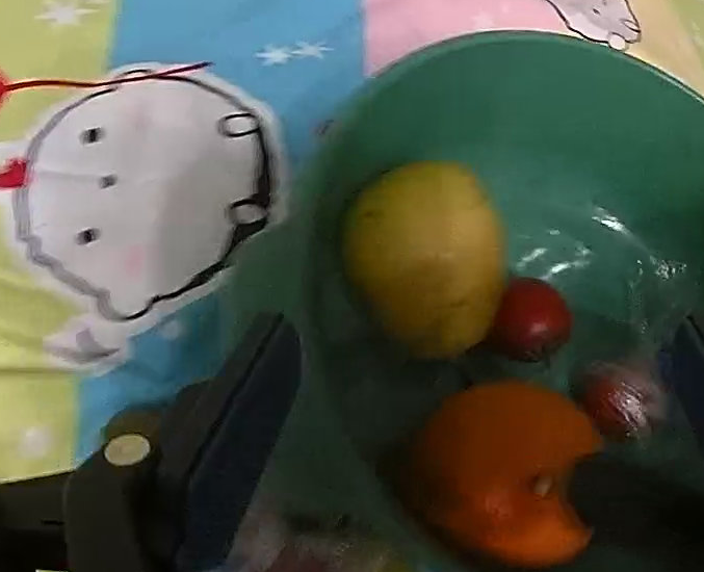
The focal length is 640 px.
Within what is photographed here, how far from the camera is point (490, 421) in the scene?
17.5 centimetres

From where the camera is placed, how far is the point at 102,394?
194 millimetres

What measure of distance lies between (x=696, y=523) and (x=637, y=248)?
0.188 meters

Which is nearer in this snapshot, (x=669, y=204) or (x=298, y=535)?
(x=298, y=535)

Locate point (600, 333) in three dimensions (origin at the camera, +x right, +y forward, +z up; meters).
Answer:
(0.102, 0.251, -0.022)

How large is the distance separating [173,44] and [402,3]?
4.67 inches

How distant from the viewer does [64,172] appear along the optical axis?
21.9cm

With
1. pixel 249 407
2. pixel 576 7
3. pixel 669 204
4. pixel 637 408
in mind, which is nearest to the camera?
pixel 249 407

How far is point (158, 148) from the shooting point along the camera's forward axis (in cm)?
23.4

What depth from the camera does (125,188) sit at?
0.224m

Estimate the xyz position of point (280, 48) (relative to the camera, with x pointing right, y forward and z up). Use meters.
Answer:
(-0.035, 0.269, 0.103)

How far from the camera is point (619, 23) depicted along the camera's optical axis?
0.345 m

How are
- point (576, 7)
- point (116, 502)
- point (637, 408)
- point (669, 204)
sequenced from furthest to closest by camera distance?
point (576, 7), point (669, 204), point (637, 408), point (116, 502)

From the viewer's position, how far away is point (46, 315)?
0.198 metres

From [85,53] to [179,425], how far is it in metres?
0.207

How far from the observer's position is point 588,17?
33.3 cm

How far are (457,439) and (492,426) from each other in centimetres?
1.1

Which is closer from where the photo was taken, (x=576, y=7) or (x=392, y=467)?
(x=392, y=467)

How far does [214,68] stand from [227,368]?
0.187 metres

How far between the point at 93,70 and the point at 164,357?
0.122m

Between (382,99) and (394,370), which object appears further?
(394,370)

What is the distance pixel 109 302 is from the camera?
20.7cm

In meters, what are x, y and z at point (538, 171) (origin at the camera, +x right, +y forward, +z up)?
(0.076, 0.251, 0.047)
